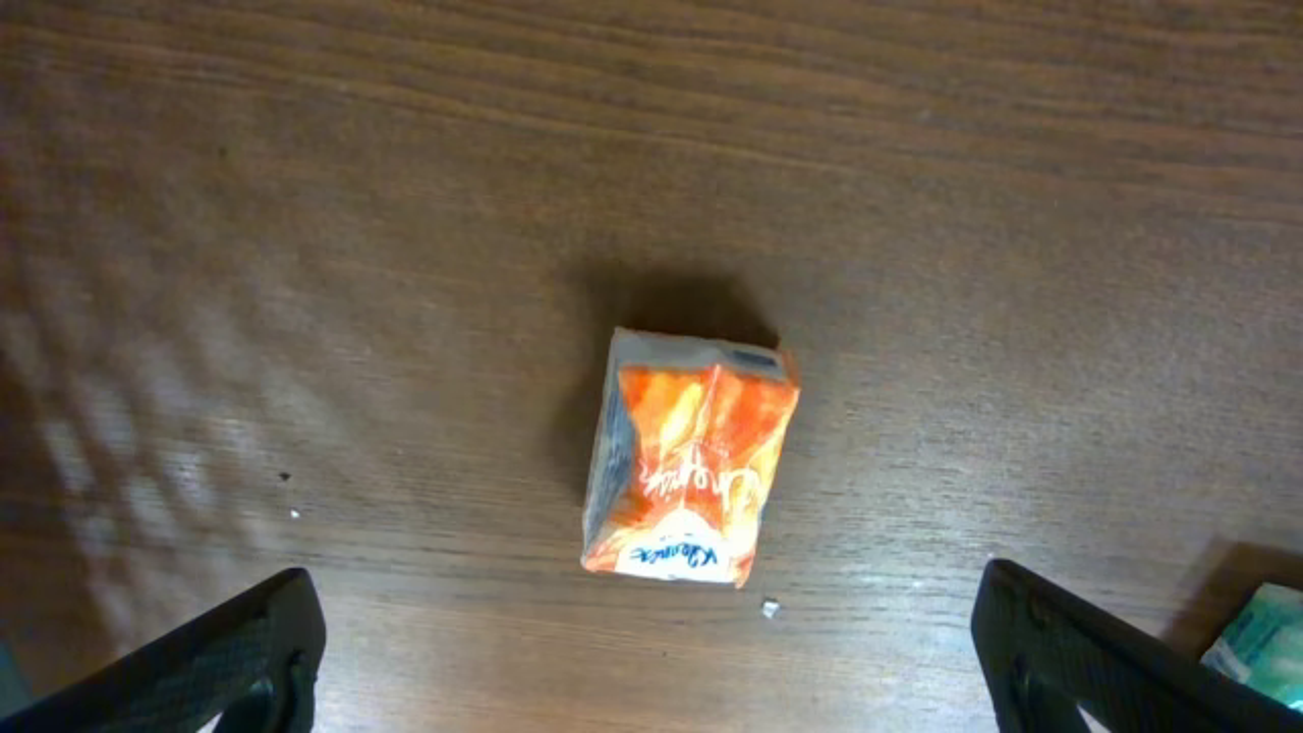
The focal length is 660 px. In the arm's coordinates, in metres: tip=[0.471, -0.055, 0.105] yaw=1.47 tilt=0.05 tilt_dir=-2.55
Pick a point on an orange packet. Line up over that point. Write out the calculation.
Orange packet: pixel (699, 406)
Where the gripper would land: (661, 365)
Error right in the picture ≈ 0.010 m
Error up in the picture ≈ -0.010 m
Picture right, in the arm's axes = (cos(yaw), sin(yaw)) = (cos(1.47), sin(1.47)) = (0.101, 0.995)
Picture up, in the arm's axes = (-sin(yaw), cos(yaw)) = (-0.995, 0.101)
Move = error right × picture right + error up × picture up = 0.010 × (0.101, 0.995) + (-0.010) × (-0.995, 0.101) = (0.011, 0.009) m
New position = tip + move = (0.471, -0.055) + (0.011, 0.009) = (0.482, -0.046) m
Distance to move = √(0.011² + 0.009²) = 0.014 m
Lined up already (within 0.02 m)? 0.014 < 0.02, so yes
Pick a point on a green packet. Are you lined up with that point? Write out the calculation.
Green packet: pixel (1255, 654)
Where the gripper would land: (661, 365)
Error right in the picture ≈ 0.209 m
Error up in the picture ≈ -0.113 m
Picture right, in the arm's axes = (cos(yaw), sin(yaw)) = (cos(1.47), sin(1.47)) = (0.101, 0.995)
Picture up, in the arm's axes = (-sin(yaw), cos(yaw)) = (-0.995, 0.101)
Move = error right × picture right + error up × picture up = 0.209 × (0.101, 0.995) + (-0.113) × (-0.995, 0.101) = (0.134, 0.197) m
New position = tip + move = (0.471, -0.055) + (0.134, 0.197) = (0.605, 0.142) m
Distance to move = √(0.134² + 0.197²) = 0.238 m
Lined up (within 0.02 m)? 0.238 ≥ 0.02, so no
